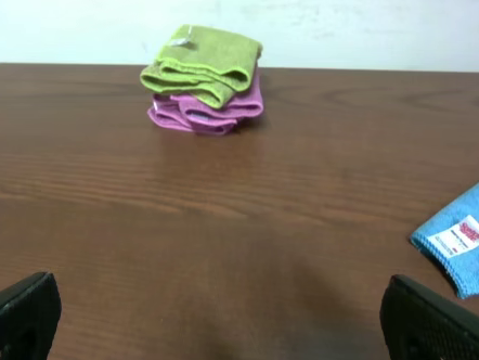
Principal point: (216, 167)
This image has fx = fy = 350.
Question: To reach the white tag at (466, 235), what x, y, z offset in cm should be added to the fingertip position? Axes are the camera's: x right, y up, z forward.
Answer: (19.4, -1.9, 17.5)

